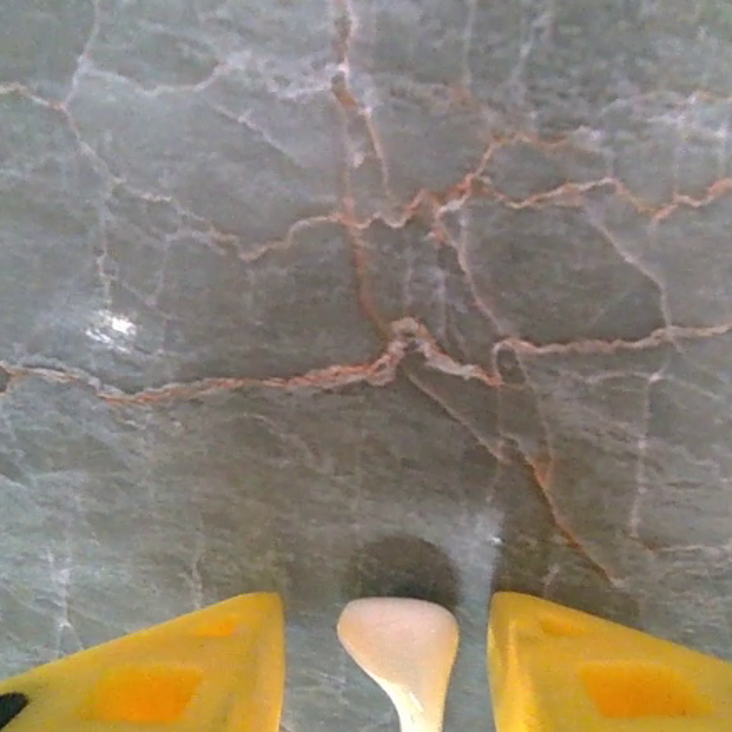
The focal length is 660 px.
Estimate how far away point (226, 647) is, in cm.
7.3
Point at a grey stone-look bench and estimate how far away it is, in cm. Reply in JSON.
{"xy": [380, 233], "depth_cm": 7.3}
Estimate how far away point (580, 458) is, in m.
0.081
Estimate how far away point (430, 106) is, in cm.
6.7
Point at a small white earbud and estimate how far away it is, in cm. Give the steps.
Position in the image: (403, 650)
Edges: (381, 687), (459, 643)
Apparent span = √((459 - 381)² + (687 - 643)²) = 90 px
True span ≈ 1.2 cm
Depth = focal length × true span / apparent span = 660 × 1.2 / 90 = 8.8 cm
